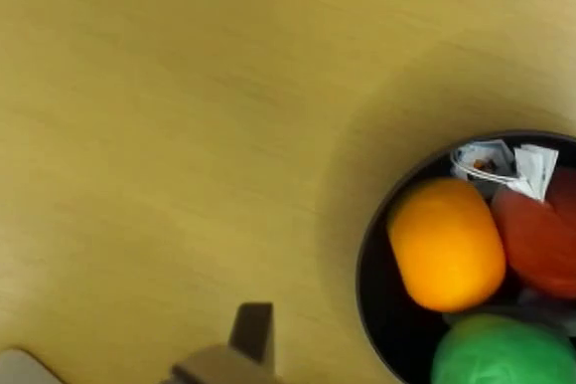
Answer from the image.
If I poke the right side of the orange @ x=443, y=234, as seen in the image, does it move closer to the red fruit @ x=571, y=234?
a. no
b. yes
a
Suppose the camera were aimed squarely at the red fruit @ x=571, y=234. Which way, left or right, should it pan to center the orange @ x=443, y=234?
a. left
b. right
a
In pixel coordinates with the origin at the top-left and y increasing downward, which has the smaller y value: the green fruit @ x=504, y=363 or the orange @ x=443, y=234?
a. the orange
b. the green fruit
a
